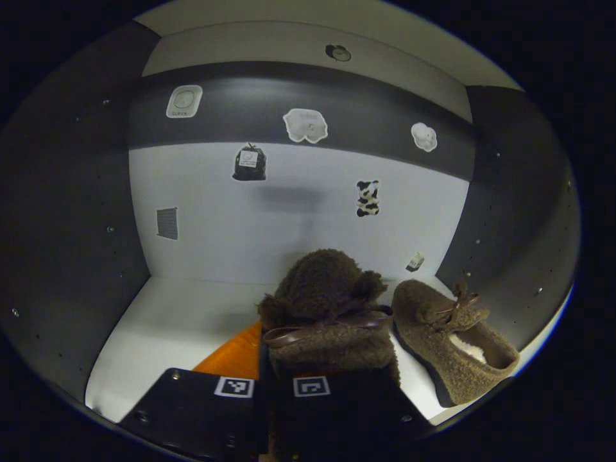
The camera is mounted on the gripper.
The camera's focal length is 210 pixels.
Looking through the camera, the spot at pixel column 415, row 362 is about 0.157 m away.
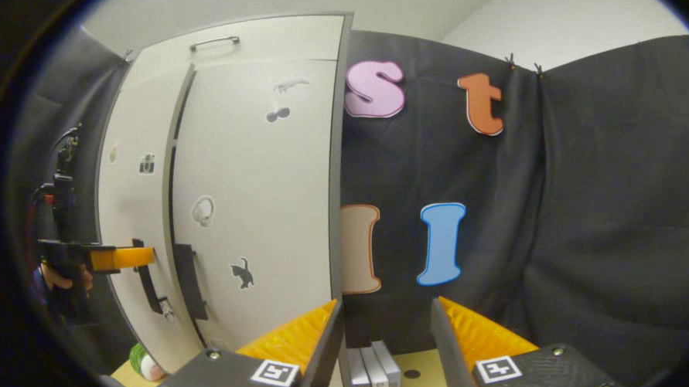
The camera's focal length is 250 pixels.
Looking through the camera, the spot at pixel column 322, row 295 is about 0.375 m away.
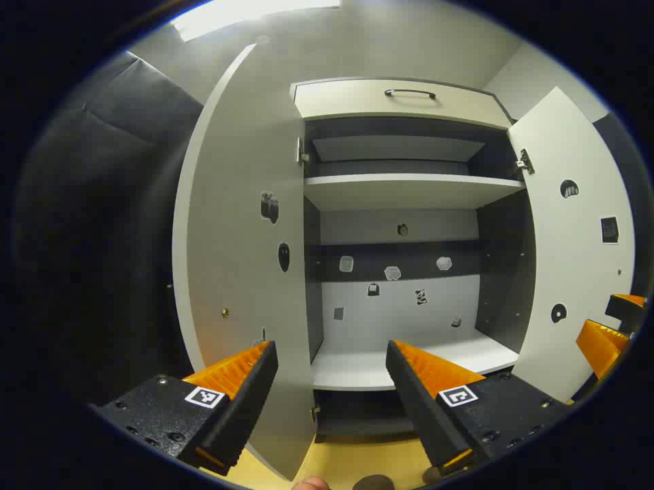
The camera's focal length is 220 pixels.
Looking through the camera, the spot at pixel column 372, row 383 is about 0.336 m away.
